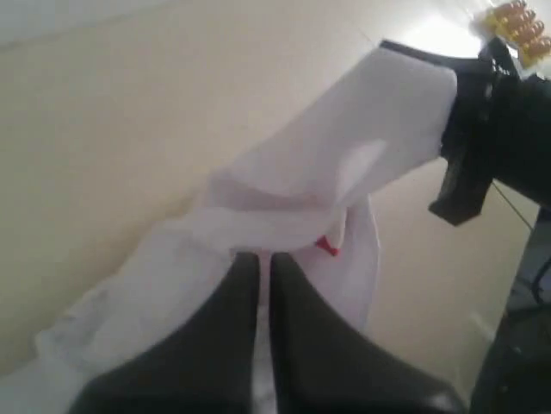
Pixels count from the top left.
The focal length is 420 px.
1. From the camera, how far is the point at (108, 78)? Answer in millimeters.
508 millimeters
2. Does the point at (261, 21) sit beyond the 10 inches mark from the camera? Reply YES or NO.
YES
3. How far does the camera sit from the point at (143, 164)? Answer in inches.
18.8 inches
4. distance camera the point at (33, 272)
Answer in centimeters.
38.0 centimeters
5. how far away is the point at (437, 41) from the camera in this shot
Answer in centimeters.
96.5 centimeters
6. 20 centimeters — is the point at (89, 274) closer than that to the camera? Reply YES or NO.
NO
